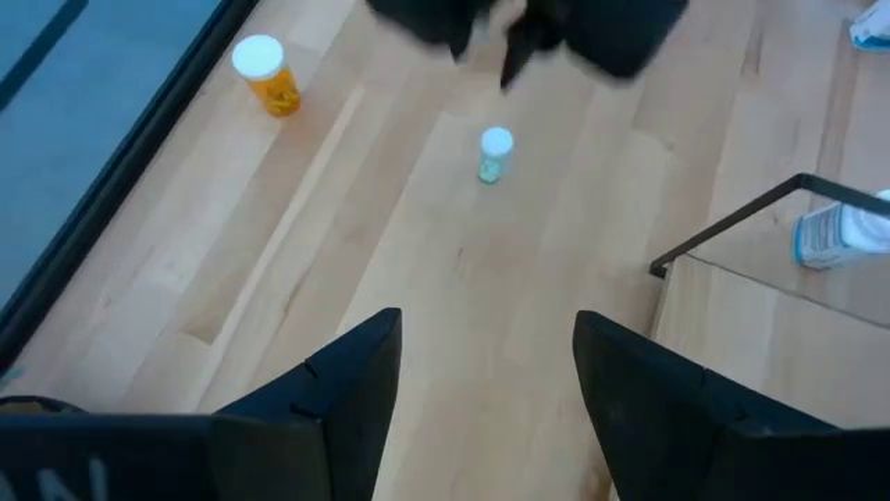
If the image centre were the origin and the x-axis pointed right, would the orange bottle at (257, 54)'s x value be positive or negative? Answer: negative
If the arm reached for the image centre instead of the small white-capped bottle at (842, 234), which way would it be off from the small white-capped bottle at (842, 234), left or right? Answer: left
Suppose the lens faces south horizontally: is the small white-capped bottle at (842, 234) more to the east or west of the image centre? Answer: west
